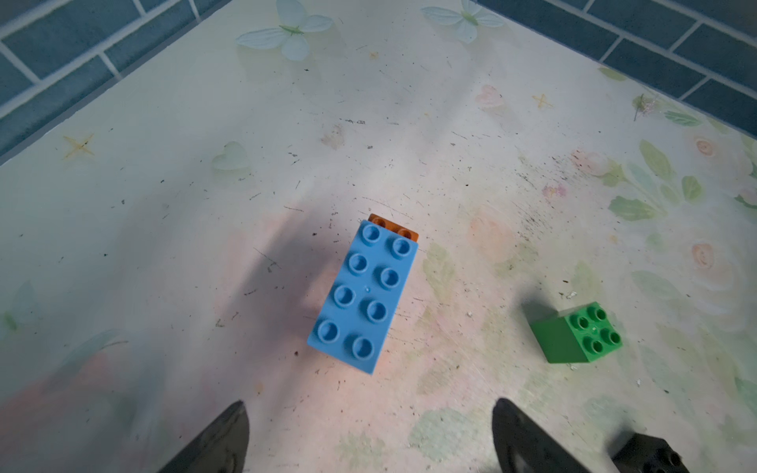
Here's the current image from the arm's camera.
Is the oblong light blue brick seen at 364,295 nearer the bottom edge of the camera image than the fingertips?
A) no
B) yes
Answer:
A) no
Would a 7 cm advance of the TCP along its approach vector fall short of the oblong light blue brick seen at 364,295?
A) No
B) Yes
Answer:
A) No
